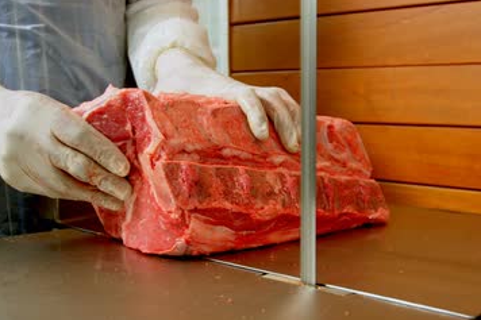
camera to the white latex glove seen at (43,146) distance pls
88.1 centimeters
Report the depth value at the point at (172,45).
115.3 centimeters
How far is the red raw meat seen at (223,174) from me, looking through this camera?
91.5 centimeters
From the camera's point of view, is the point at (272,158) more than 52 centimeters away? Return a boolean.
True
